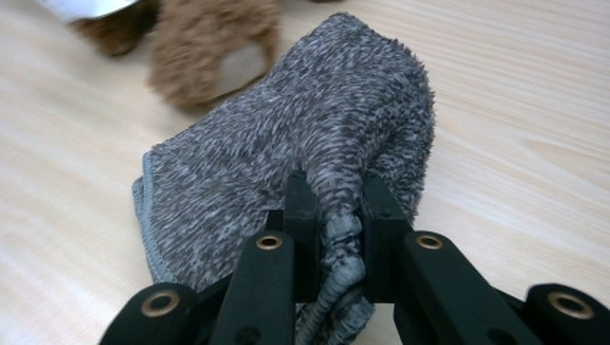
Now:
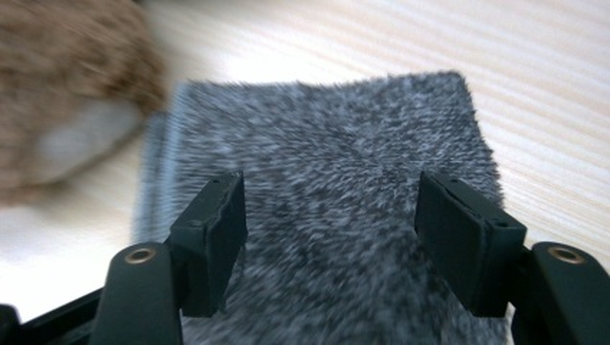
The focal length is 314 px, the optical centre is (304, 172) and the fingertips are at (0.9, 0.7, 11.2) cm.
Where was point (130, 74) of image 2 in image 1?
[270, 28]
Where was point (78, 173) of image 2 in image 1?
[218, 99]
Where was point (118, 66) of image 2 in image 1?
[267, 21]
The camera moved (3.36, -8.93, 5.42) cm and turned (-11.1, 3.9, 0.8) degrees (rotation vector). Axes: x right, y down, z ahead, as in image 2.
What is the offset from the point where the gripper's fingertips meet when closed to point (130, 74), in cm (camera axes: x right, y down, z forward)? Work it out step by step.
Same point in image 1: (270, 28)
Lens distortion: small
Without the rotation = (270, 28) rotated by (11.1, -3.9, -0.8) degrees = (240, -55)
Parallax in y = -55 - 74 = -129 px
Pixels from centre = -55 - 172 = -227 px
Depth = (focal length · move down - pixels from centre · move ahead) / parallax = (314 · (-8.93) - (-227) · 5.42) / (-129) = (-2804.02 - (-1230.34)) / (-129) = -1573.68 / (-129) = 12.2 cm
Right of the camera = (x - centre x) · depth / focal length = (130 - 304) · 12.2 / 314 = -6.8 cm
Down from the camera = (y - centre y) · depth / focal length = (74 - 172) · 12.2 / 314 = -3.8 cm
From the fingertips = (right, down, depth) - fingertips = (-6.8, -3.8, 12.2) - (0.9, 0.7, 11.2) = (-7.7, -4.5, 1.0) cm
Between the fingers? no
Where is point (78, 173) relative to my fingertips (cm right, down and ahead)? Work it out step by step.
Same point in image 1: (218, 99)
Lens distortion: small
Without the rotation = (218, 99) rotated by (11.1, -3.9, -0.8) degrees = (186, 30)
Parallax in y = 30 - 173 = -143 px
Pixels from centre = 30 - 172 = -142 px
Depth = (focal length · move down - pixels from centre · move ahead) / parallax = (314 · (-8.93) - (-142) · 5.42) / (-143) = (-2804.02 - (-769.64)) / (-143) = -2034.38 / (-143) = 14.2 cm
Right of the camera = (x - centre x) · depth / focal length = (78 - 304) · 14.2 / 314 = -10.2 cm
Down from the camera = (y - centre y) · depth / focal length = (173 - 172) · 14.2 / 314 = 0.0 cm
From the fingertips = (right, down, depth) - fingertips = (-10.2, 0.0, 14.2) - (0.9, 0.7, 11.2) = (-11.1, -0.7, 3.0) cm
Between the fingers? no
